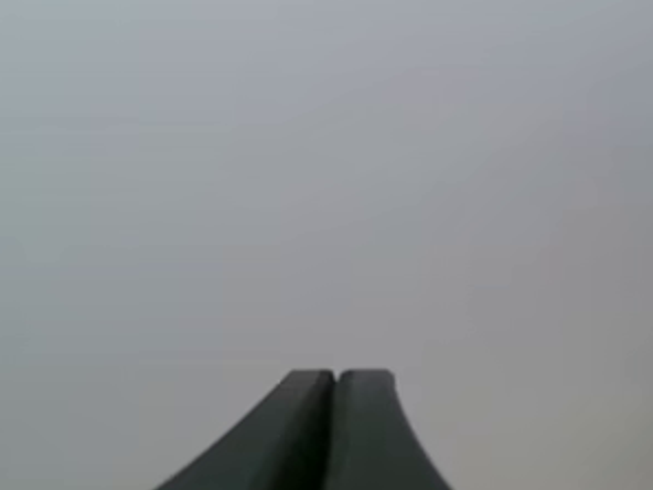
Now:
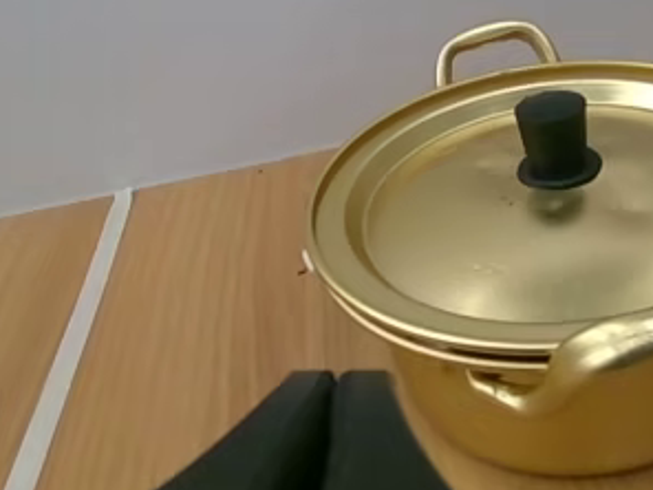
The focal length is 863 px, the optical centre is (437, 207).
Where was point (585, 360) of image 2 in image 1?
out of view
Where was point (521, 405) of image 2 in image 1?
out of view
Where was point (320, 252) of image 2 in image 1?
out of view
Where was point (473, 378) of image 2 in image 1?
out of view
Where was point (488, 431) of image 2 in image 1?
out of view
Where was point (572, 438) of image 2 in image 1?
out of view
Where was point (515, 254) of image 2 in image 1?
out of view
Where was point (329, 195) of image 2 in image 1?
out of view
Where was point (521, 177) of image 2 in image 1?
out of view
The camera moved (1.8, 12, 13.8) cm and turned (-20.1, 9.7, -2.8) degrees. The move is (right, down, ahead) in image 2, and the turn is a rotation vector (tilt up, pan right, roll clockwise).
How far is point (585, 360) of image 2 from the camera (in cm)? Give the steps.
In image 1: out of view, so can't triangulate
Depth ≈ 19.7 cm
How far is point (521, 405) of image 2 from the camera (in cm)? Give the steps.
In image 1: out of view, so can't triangulate
Depth ≈ 23.0 cm
